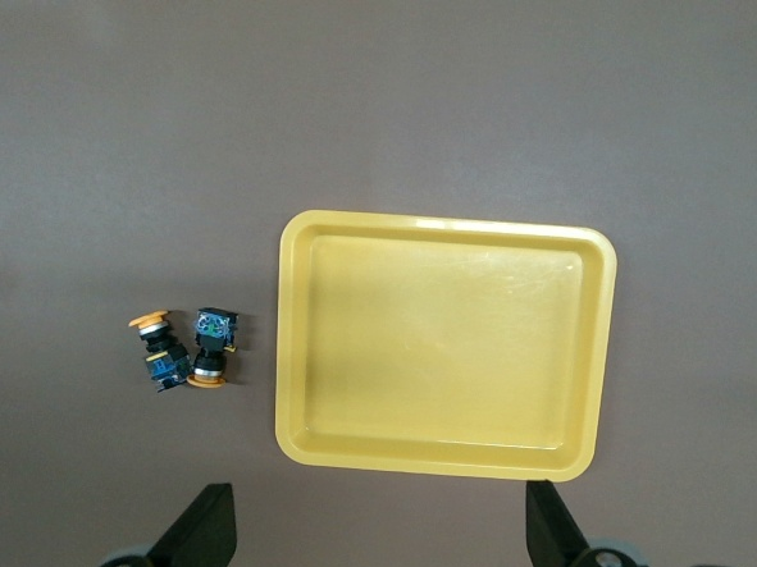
The yellow tray located at <442, 342> lies roughly 365 mm from the fingertips.
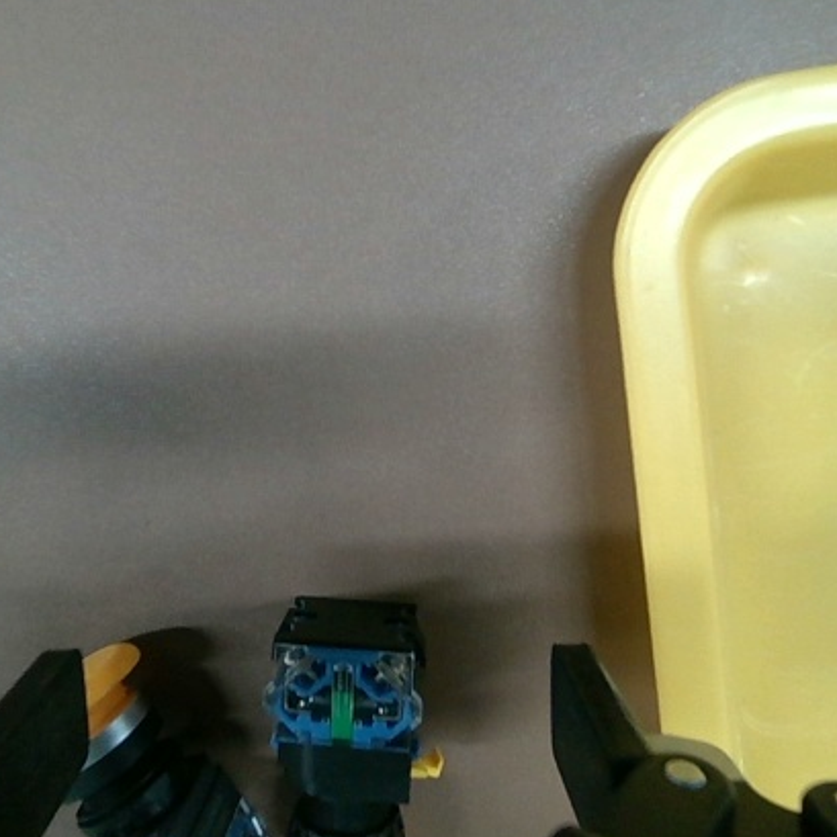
The yellow tray located at <819, 242> lies roughly 149 mm from the fingertips.
